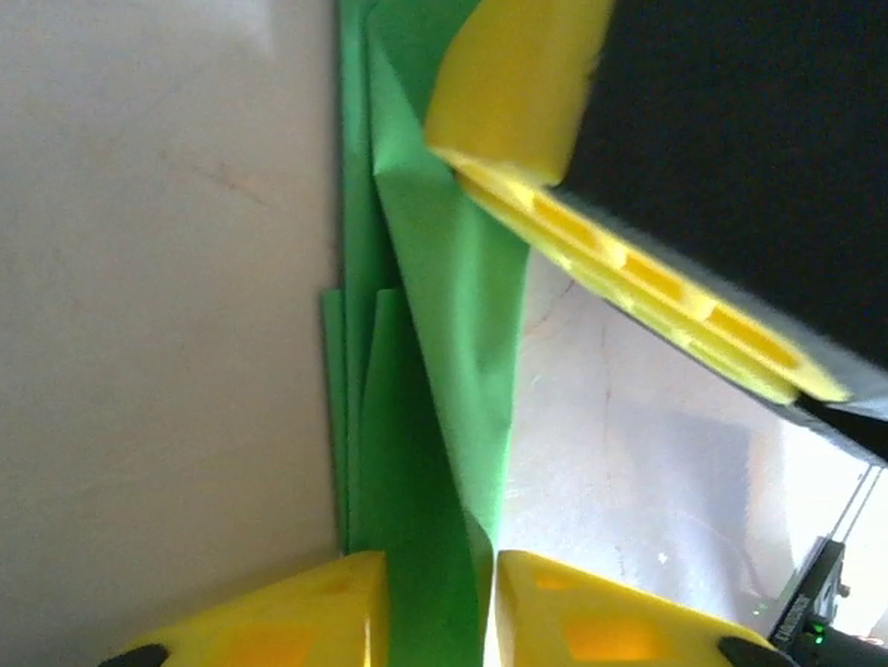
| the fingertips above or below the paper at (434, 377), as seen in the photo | below |
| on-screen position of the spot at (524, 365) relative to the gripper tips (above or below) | above |
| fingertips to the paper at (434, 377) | 32 mm |
